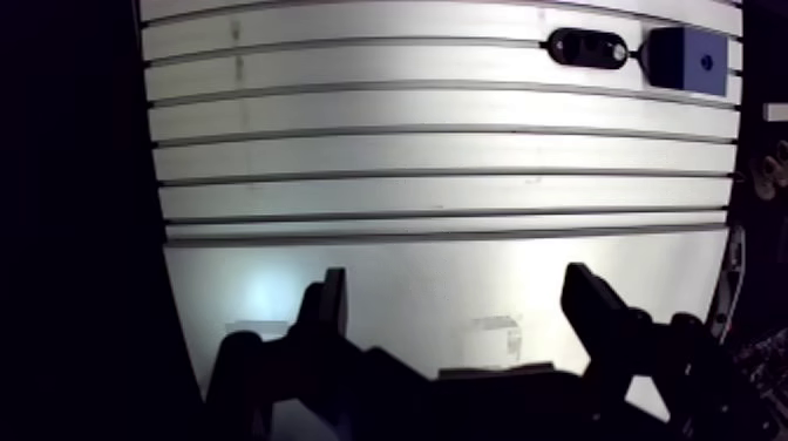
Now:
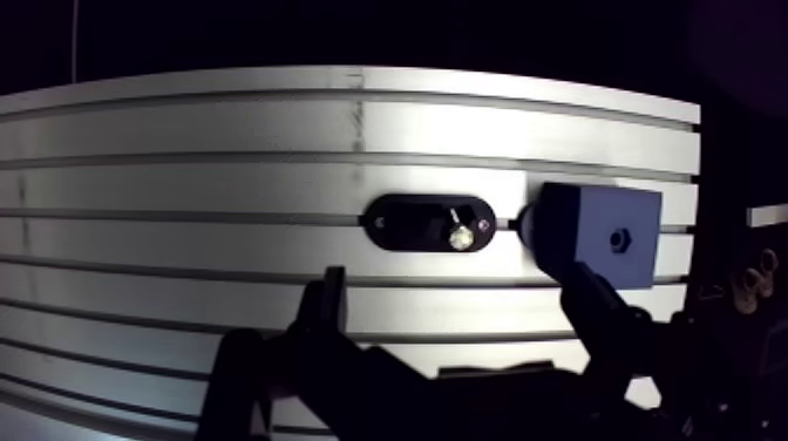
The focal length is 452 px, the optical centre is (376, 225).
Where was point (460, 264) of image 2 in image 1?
[608, 77]
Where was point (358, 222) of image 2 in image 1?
[541, 46]
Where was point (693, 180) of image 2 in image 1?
[739, 40]
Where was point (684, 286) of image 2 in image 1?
[738, 113]
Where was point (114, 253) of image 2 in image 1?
[345, 73]
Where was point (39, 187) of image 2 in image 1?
[258, 25]
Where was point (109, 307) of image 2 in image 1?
[335, 121]
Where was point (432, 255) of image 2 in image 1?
[591, 70]
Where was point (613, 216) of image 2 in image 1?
[702, 47]
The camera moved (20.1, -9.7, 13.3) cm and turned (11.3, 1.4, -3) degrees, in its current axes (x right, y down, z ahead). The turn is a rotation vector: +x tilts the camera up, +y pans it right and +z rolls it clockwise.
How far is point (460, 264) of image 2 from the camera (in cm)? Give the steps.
Same point in image 1: (608, 77)
Lens distortion: too large to triangulate
Estimated depth ≈ 36.5 cm
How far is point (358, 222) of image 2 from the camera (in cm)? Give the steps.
Same point in image 1: (541, 46)
Lens distortion: too large to triangulate
Estimated depth ≈ 36.9 cm
